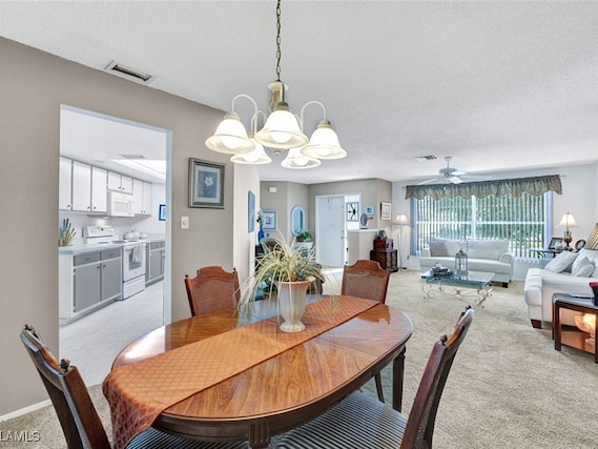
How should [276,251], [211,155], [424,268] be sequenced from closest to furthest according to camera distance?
[276,251] < [211,155] < [424,268]

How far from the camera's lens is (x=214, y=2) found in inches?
58.5

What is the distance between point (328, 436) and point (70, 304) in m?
3.72

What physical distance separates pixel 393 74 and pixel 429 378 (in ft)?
6.86

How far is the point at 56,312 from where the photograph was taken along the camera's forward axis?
2069 millimetres

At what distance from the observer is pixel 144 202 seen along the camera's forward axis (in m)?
6.45

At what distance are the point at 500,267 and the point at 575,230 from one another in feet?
5.33

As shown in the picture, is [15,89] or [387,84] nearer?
[15,89]

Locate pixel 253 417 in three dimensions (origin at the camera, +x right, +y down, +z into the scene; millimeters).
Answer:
(-123, 528, 810)

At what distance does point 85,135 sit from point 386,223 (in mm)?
6393

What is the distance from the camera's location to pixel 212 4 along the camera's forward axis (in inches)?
59.0

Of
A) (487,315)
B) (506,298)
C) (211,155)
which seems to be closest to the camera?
(211,155)

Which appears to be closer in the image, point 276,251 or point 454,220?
point 276,251

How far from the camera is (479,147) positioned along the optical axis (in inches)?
165

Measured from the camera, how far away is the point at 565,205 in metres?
5.68

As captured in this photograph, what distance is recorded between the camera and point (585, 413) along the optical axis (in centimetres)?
181

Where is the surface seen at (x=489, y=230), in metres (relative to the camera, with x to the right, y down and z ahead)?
(4.28, 0.14, 6.58)

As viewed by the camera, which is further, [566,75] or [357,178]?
[357,178]

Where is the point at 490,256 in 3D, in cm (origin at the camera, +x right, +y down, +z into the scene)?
(392, 65, 600)

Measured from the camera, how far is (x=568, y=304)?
8.51ft

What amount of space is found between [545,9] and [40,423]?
364cm

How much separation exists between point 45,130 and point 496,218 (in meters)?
7.57

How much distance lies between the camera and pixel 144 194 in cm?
644
